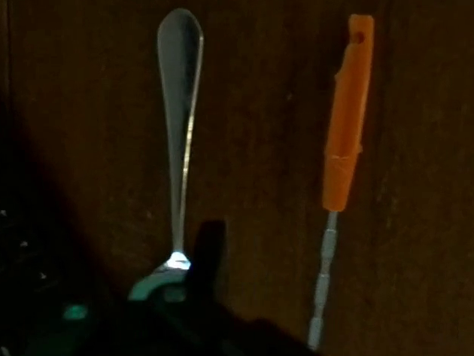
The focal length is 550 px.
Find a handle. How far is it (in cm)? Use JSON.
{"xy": [344, 147], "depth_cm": 29.1}
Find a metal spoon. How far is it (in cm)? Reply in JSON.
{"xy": [180, 39], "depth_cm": 29.1}
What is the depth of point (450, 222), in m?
0.316
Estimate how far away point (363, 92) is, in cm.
28.7
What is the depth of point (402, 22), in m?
0.293
